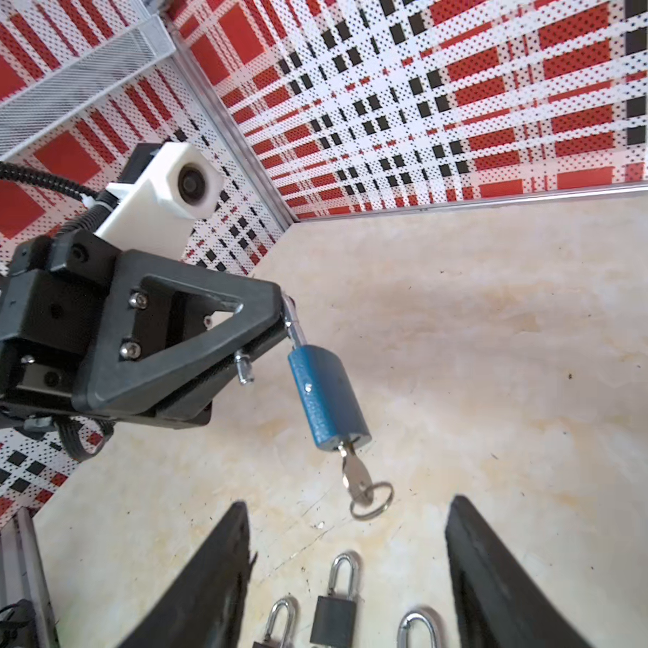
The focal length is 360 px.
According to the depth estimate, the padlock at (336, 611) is 28cm from the camera.
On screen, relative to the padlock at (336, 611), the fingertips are higher.
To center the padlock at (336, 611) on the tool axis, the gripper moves 0cm to the left and 22cm down.
